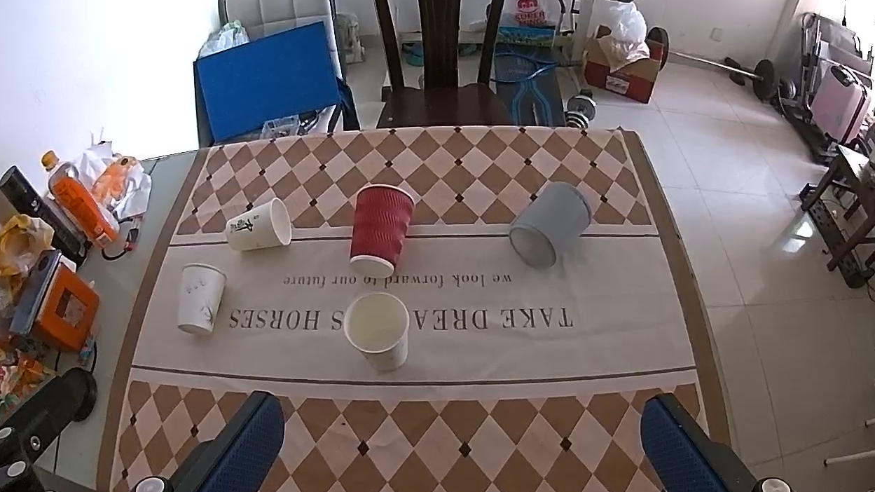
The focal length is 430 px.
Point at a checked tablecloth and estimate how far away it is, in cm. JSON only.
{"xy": [464, 455], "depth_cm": 47.6}
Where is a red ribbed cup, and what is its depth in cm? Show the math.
Position in the image: (380, 231)
Endpoints: (375, 276), (387, 185)
Size in pixels = sqrt((387 - 375)^2 + (276 - 185)^2) = 92 px
Physical size: about 12.7 cm
Distance = focal length * physical size / size in pixels = 430 * 12.7 / 92 = 59.4 cm
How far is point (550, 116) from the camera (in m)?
1.741
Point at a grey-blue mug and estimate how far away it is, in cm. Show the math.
Position in the image: (549, 223)
Endpoints: (520, 259), (581, 193)
Size in pixels = sqrt((581 - 520)^2 + (259 - 193)^2) = 90 px
Physical size: about 12.8 cm
Distance = focal length * physical size / size in pixels = 430 * 12.8 / 90 = 61.2 cm
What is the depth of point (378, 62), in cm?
225.2
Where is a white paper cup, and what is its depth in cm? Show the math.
Position in the image: (382, 330)
Endpoints: (343, 331), (408, 331)
Size in pixels = 408 - 343 = 65 px
Physical size: about 7.4 cm
Distance = focal length * physical size / size in pixels = 430 * 7.4 / 65 = 49.0 cm
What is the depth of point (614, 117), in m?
1.969
